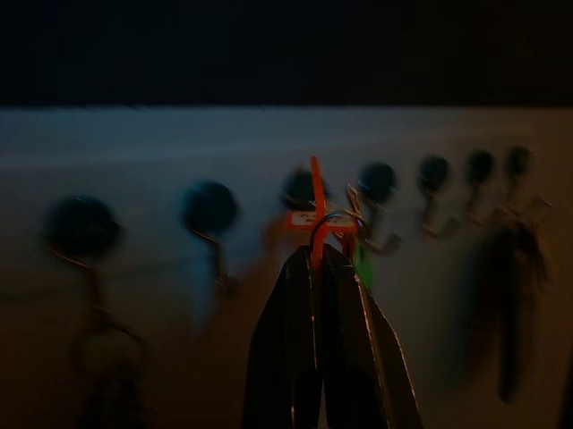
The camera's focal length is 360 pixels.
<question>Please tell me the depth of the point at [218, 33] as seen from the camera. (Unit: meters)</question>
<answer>~0.136 m.</answer>
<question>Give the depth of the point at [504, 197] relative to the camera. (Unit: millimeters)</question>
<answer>~244 mm.</answer>
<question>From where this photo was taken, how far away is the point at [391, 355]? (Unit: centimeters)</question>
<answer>~7.1 cm.</answer>
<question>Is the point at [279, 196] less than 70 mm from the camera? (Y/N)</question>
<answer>N.</answer>
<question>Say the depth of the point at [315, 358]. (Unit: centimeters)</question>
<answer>~6.9 cm.</answer>
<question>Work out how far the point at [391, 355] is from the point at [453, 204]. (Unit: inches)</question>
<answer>~6.6 in.</answer>
